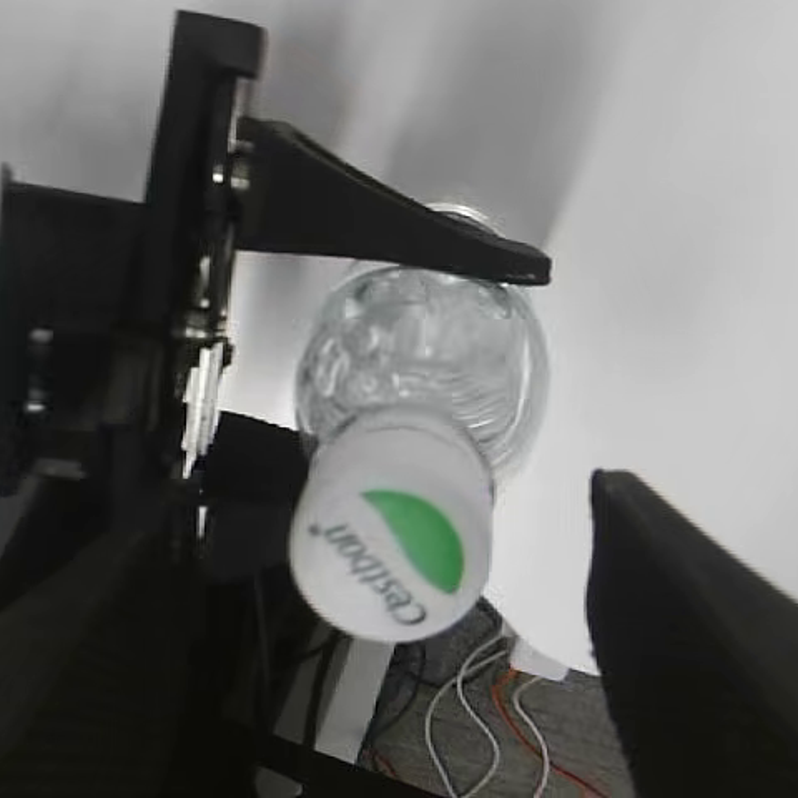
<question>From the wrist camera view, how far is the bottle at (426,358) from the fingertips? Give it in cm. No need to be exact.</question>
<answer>The distance separating the bottle at (426,358) from the fingertips is 6 centimeters.</answer>
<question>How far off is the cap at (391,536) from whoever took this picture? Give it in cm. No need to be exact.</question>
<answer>Looking through the camera, the cap at (391,536) is about 12 centimeters away.</answer>
